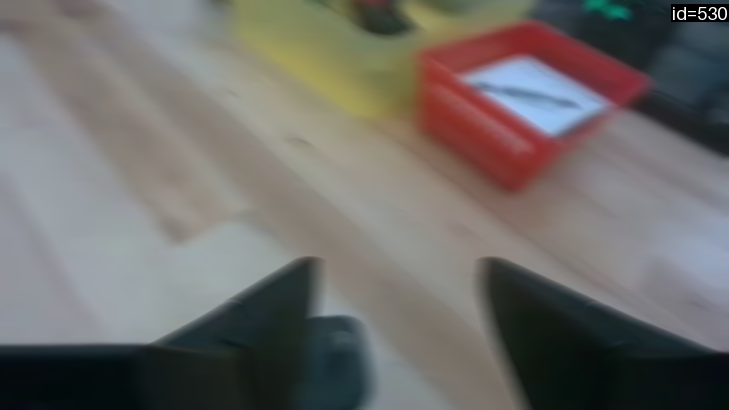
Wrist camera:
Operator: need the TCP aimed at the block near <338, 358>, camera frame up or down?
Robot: Down
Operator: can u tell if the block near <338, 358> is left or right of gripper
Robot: Left
